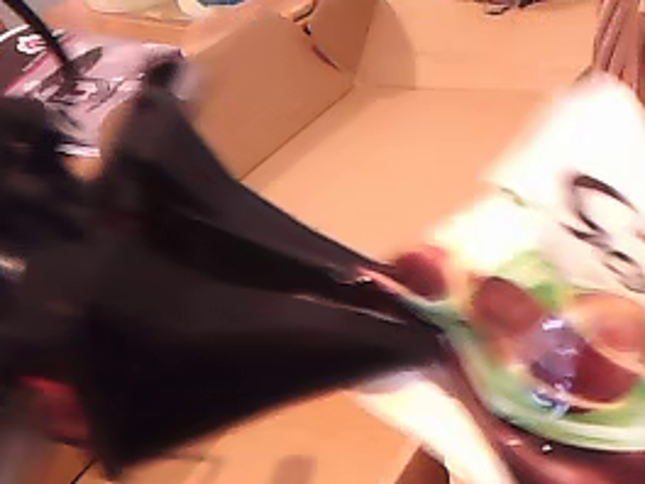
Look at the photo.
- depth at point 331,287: 274 mm
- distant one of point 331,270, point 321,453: Point 321,453
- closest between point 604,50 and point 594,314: Point 594,314
